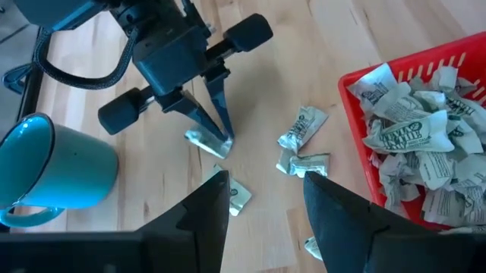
- If I slice the image with a vertical cut through the gripper, which piece, left or right, would contain the teal cup?
- Left
- Which direction, left or right in the image, do you nudge the crinkled packet at column 419, row 135 to move it nearer the teal cup?
- Left
- If the arm jogs its gripper a bit to the left in the camera image, does that move it toward or away from the crinkled packet at column 419, row 135?
- Away from
